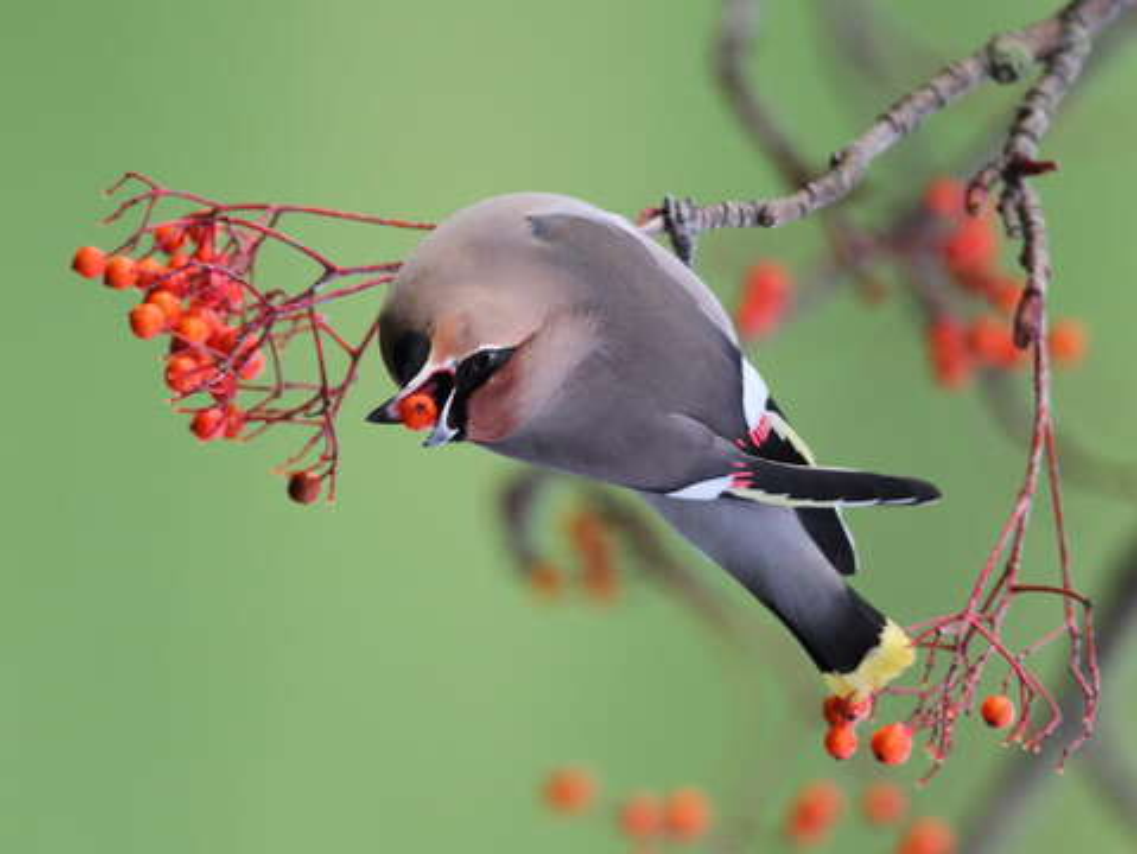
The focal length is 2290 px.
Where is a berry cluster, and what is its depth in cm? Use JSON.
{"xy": [243, 321], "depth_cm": 57.8}
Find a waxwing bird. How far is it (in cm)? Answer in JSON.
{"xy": [634, 404], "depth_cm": 54.5}
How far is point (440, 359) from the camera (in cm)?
52.2
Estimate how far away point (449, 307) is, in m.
0.528
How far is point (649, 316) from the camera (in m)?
0.548
